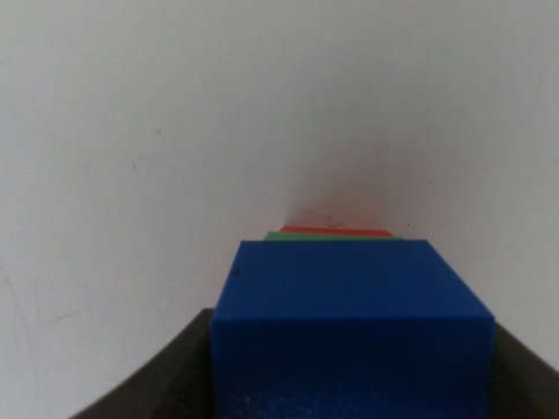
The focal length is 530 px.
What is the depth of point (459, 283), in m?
0.116
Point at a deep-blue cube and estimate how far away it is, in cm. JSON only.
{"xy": [354, 326], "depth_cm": 9.7}
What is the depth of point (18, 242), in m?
0.231
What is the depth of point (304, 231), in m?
0.231
